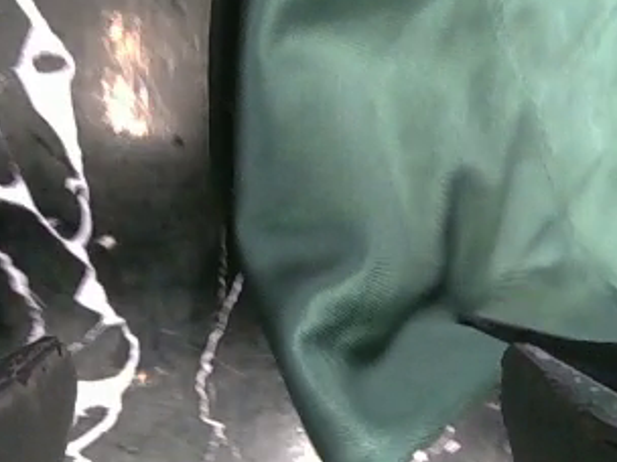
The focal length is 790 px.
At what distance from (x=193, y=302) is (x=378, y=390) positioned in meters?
0.053

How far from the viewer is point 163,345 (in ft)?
0.588

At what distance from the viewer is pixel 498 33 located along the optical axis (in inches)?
9.24

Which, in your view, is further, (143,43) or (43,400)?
(143,43)

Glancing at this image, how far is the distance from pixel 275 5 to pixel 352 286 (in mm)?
72

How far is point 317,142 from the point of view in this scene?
0.190 meters

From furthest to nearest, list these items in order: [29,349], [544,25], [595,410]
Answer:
[544,25] → [29,349] → [595,410]

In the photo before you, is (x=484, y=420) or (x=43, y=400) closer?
(x=43, y=400)

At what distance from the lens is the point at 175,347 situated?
0.596 ft

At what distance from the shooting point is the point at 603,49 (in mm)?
283

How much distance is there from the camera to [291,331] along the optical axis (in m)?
0.183

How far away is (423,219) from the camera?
0.228 metres

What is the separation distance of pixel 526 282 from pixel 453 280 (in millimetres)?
43

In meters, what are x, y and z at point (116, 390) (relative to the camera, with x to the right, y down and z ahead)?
(-0.042, 0.035, 0.173)

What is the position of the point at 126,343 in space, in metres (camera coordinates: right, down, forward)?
(-0.040, 0.025, 0.172)

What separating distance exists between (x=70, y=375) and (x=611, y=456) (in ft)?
0.306

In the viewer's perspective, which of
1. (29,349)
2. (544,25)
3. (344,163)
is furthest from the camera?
(544,25)

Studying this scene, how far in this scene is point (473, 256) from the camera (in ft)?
0.820

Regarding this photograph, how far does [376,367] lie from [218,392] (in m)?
0.042

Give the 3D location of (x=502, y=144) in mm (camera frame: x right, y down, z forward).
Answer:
(60, -27, 247)

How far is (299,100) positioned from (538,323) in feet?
0.454

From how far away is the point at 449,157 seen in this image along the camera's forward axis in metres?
0.232

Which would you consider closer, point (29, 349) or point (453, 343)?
point (29, 349)
